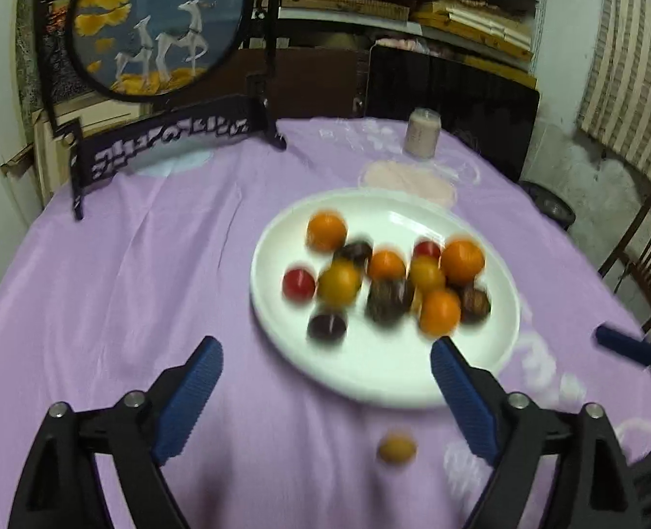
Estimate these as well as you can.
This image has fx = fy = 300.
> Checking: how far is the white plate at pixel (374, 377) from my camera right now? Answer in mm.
215 mm.
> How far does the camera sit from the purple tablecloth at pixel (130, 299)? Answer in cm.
Approximately 24.2 cm.
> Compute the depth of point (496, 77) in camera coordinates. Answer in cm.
Maybe 102.9 cm.
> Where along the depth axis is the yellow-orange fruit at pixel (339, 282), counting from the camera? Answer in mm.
Somewhere near 242 mm.
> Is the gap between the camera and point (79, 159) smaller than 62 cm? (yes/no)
yes
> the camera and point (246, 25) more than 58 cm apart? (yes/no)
no
